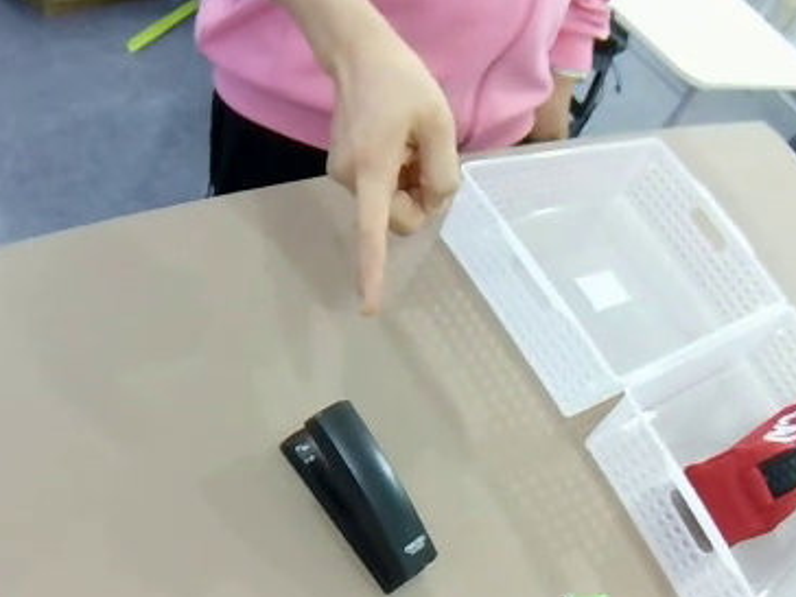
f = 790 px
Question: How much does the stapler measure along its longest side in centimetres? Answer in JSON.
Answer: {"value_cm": 11.1}

